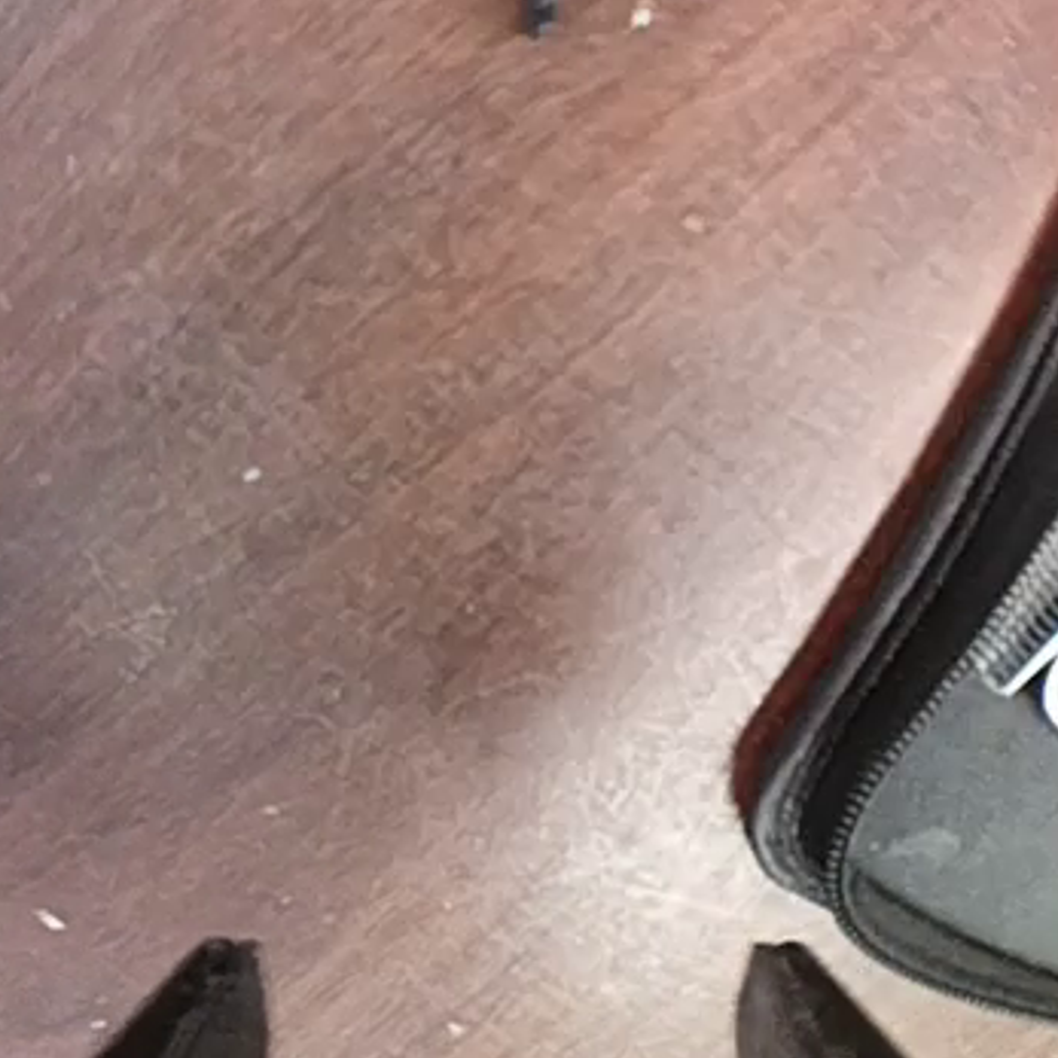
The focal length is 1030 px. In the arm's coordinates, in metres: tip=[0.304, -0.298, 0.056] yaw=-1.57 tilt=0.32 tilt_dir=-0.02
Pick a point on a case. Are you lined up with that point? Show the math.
Case: at (925, 849)
Going straight down, the gripper lands at: (500, 805)
Offset right in the image ≈ 0.062 m
Offset up in the image ≈ -0.007 m
Image right, in the arm's axes = (cos(yaw), sin(yaw)) = (cos(-1.57), sin(-1.57)) = (0.001, -1.000)
Image up, in the arm's axes = (-sin(yaw), cos(yaw)) = (1.000, 0.001)
Move = offset right · image right + offset up · image up = 0.062 · (0.001, -1.000) + (-0.007) · (1.000, 0.001) = (-0.007, -0.062) m
New position = tip + move = (0.304, -0.298) + (-0.007, -0.062) = (0.297, -0.360) m
Distance to move = √((-0.007)² + (-0.062)²) = 0.062 m
Lined up (within 0.02 m)? 0.062 ≥ 0.02, so no
